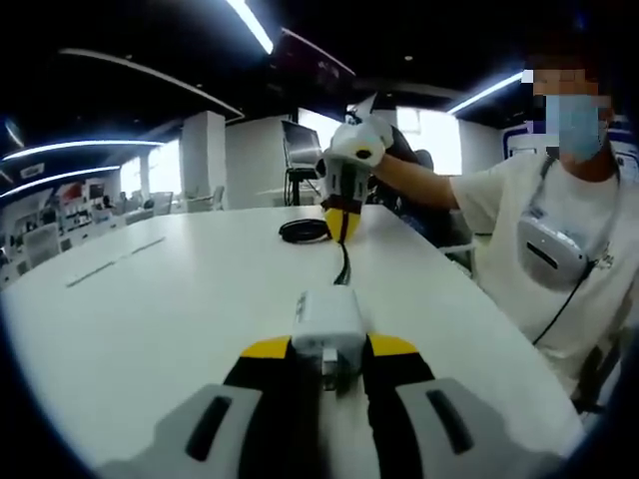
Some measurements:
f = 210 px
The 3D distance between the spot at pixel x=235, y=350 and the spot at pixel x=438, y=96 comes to 17 ft.
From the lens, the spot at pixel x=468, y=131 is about 13 ft away.
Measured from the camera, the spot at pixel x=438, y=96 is 11 ft away.
